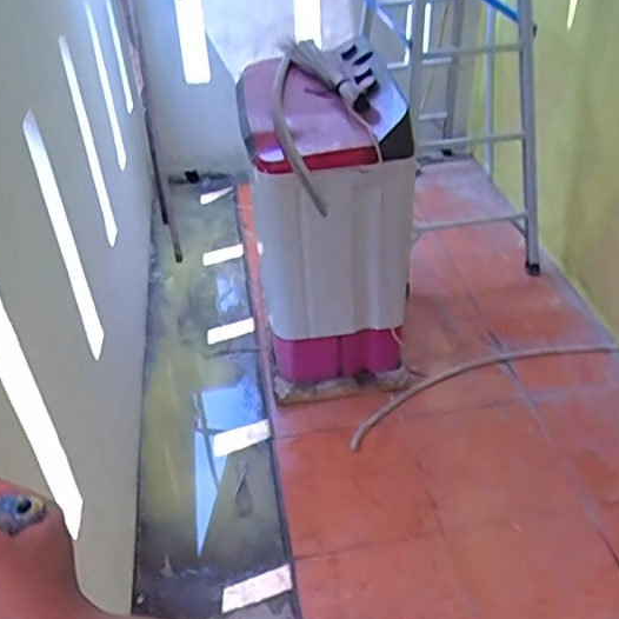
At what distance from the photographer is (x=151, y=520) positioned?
1.890m

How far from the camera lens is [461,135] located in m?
2.531

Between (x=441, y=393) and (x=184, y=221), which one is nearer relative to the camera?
(x=441, y=393)

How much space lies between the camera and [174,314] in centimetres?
238.0

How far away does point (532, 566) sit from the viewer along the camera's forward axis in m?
1.724

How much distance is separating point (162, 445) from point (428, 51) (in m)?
1.549

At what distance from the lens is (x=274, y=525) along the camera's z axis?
1.771m

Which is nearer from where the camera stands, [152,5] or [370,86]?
[370,86]

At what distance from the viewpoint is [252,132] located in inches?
65.59

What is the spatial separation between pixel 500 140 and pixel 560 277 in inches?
20.76

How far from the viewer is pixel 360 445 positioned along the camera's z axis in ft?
6.209

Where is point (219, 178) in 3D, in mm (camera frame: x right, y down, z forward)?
(-379, -552, 2875)

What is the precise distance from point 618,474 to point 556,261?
2.626 feet

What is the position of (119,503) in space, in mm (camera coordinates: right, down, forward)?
(-468, 476, 1687)

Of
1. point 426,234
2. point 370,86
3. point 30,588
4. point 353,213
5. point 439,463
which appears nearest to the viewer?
point 30,588

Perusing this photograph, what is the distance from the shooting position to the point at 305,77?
1758 millimetres

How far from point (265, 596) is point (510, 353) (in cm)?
104.2

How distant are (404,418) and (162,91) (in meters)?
1.505

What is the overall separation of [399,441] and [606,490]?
54.6cm

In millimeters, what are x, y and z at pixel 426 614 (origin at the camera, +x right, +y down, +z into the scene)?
(281, 733, 1646)

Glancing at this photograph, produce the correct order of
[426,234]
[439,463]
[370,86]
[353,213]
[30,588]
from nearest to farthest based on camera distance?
[30,588]
[353,213]
[370,86]
[439,463]
[426,234]

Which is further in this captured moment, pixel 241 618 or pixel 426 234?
pixel 426 234

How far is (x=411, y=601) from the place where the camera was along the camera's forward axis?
5.430 feet
